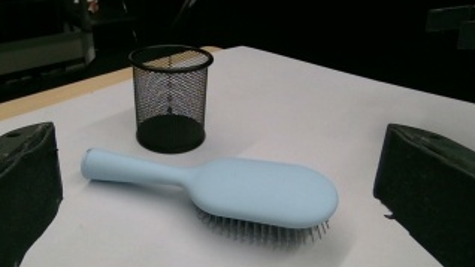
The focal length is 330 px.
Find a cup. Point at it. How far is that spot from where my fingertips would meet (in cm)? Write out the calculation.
Where the fingertips would meet: pixel (226, 140), depth ≈ 11.2 cm
Cup: pixel (179, 94), depth ≈ 32.9 cm
Ahead = object depth − fingertip depth = 32.9 − 11.2 = 21.7 cm
Right of the fingertips ≈ -2.7 cm
Down from the fingertips ≈ -4.2 cm
Total distance = √(ahead² + right² + down²) = √(21.7² + (-2.7)² + (-4.2)²) = 22.3 cm
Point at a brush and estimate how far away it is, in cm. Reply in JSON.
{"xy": [266, 202], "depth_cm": 24.7}
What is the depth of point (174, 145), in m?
0.358
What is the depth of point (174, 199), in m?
0.300
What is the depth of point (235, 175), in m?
0.272
